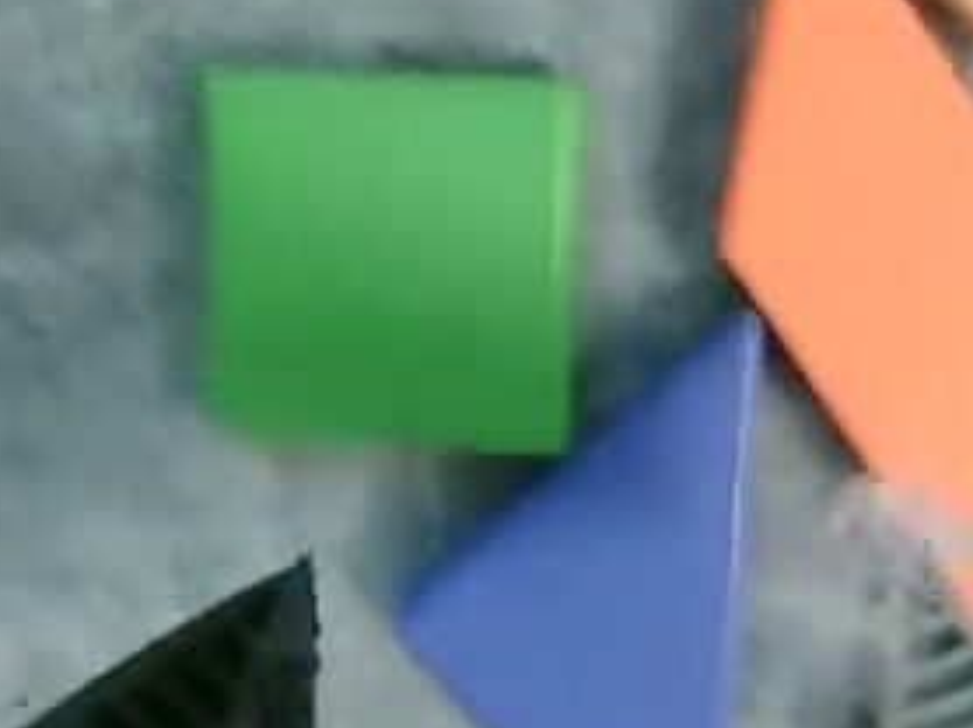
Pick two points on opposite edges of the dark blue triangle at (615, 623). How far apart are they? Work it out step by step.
Physical span ~ 3.3 cm
Edges: (404, 606), (739, 634)
Span in the image = sqrt((739 - 404)**2 + (634 - 606)**2) = 336 px
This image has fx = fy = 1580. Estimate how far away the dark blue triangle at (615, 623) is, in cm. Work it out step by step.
Depth = focal length * physical span / span in the image = 1580 * 3.3 / 336 = 15.5 cm
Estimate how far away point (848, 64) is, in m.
0.14
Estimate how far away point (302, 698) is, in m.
0.12
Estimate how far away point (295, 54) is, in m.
0.16
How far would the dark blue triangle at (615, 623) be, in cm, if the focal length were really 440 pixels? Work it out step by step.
Depth = focal length * physical span / span in the image = 440 * 3.3 / 336 = 4.3 cm
